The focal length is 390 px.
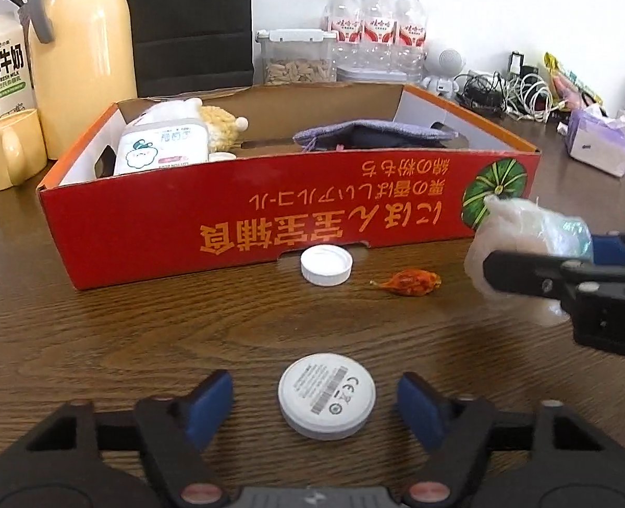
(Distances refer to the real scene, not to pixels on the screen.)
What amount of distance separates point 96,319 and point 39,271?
8.6 centimetres

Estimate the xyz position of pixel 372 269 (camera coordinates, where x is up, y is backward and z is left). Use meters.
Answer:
(-0.009, -0.236, -0.037)

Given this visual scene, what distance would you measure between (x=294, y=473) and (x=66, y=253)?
0.563 feet

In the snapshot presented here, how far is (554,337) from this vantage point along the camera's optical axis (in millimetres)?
191

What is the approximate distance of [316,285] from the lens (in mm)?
223

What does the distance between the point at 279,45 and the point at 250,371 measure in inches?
19.58

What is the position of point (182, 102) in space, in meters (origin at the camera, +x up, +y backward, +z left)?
(0.119, -0.275, 0.100)

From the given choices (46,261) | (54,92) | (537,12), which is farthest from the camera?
(537,12)

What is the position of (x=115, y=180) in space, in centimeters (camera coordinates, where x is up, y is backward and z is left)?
(3.9, -17.7, 9.9)

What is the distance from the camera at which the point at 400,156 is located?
0.21 m

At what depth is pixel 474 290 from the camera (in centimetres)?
22.3

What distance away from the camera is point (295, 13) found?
59.8 cm

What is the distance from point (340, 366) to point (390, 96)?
35.9 cm

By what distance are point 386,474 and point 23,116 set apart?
0.54 meters

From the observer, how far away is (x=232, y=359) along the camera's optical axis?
17.7cm

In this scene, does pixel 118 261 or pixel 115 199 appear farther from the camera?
pixel 118 261

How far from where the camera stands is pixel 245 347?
184 mm

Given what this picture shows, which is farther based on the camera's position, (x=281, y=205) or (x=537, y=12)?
(x=537, y=12)

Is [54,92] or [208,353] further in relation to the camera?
[54,92]

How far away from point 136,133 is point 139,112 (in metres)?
0.16

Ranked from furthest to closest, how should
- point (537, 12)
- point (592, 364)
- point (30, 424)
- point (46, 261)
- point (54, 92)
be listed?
point (537, 12), point (54, 92), point (46, 261), point (592, 364), point (30, 424)

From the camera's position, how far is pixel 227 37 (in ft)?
1.65

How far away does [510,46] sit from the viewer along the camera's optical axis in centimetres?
69.4
